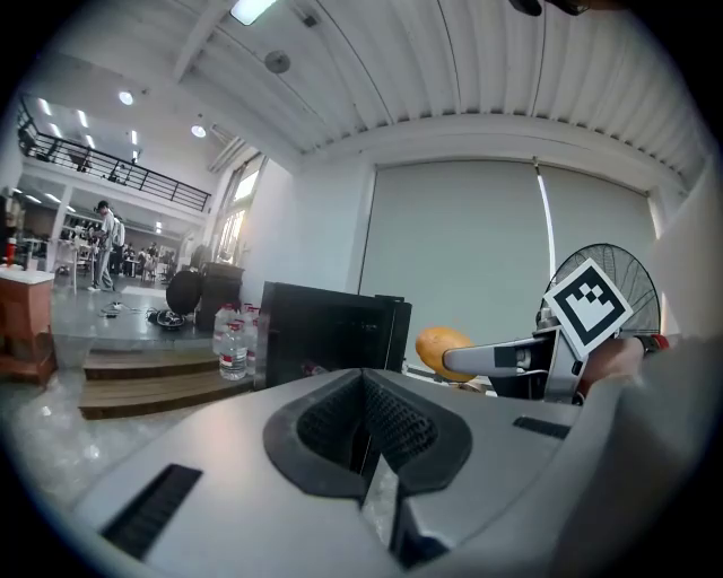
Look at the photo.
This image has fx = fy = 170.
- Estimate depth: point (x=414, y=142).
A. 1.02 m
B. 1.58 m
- B
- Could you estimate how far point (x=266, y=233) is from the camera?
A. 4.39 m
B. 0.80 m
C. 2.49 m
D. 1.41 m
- C
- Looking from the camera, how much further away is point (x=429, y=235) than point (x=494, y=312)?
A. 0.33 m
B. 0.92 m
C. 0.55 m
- A
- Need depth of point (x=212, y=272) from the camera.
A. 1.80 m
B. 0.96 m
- A
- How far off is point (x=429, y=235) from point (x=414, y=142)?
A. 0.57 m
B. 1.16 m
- B
